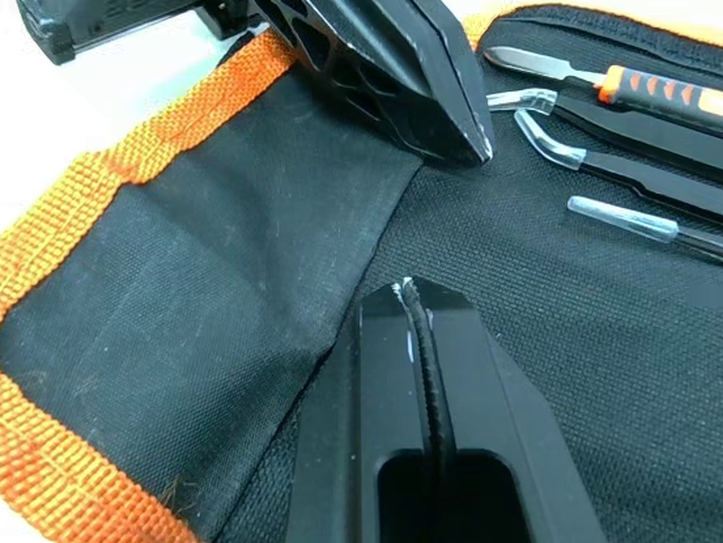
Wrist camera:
Question: Compared with the spot at pixel 66,499, is the spot at pixel 259,128 closer to the camera? Write 1 for yes and 0 for no.
Answer: 0

Question: Distance of the spot at pixel 634,24 from the lens in cm? A rough figure will do.
Answer: 14 centimetres

Question: Any idea how far the spot at pixel 98,401 is from the spot at pixel 264,377 in cm? A rough figure will do.
Answer: 3 centimetres

Question: How far is the spot at pixel 98,401 from where the picture was taken in cm? A rough figure will do.
Answer: 9 centimetres

Question: The spot at pixel 201,179 — depth in cm? A rough figure will do.
Answer: 12 centimetres

Question: Depth of the spot at pixel 264,377 from the viewer in cm? A rough figure will do.
Answer: 9 centimetres

